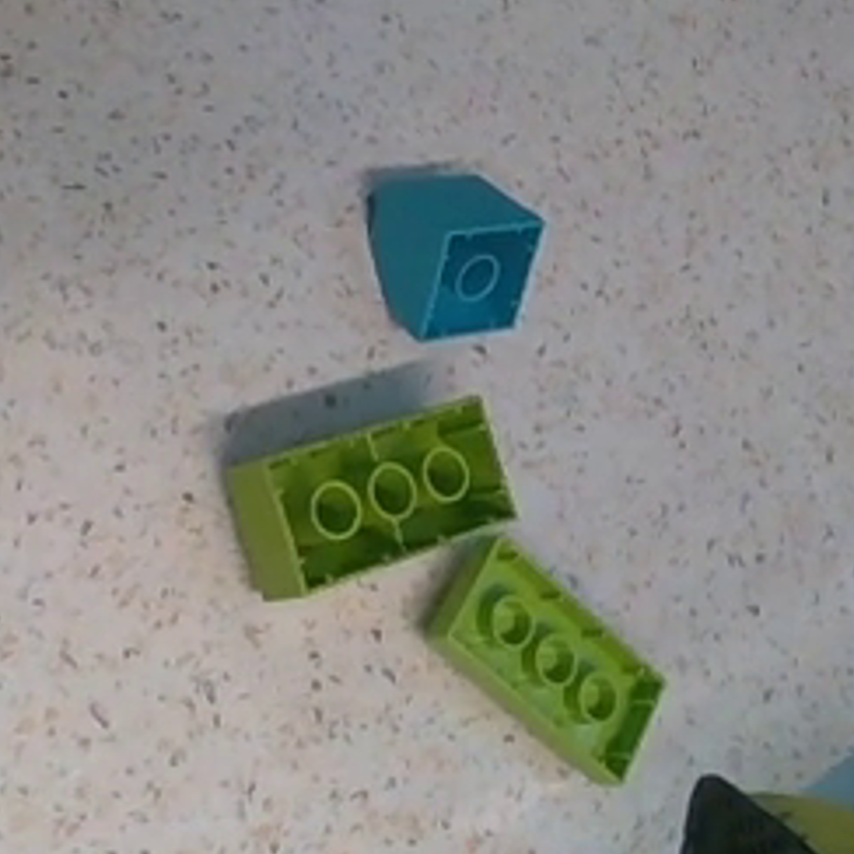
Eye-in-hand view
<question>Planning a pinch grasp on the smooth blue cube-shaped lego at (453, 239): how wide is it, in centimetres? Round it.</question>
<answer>4 cm</answer>
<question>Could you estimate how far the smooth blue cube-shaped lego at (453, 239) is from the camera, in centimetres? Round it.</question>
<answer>34 cm</answer>
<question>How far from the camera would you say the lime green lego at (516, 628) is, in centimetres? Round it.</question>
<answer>34 cm</answer>
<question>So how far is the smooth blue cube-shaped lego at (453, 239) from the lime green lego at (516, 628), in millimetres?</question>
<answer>98 mm</answer>
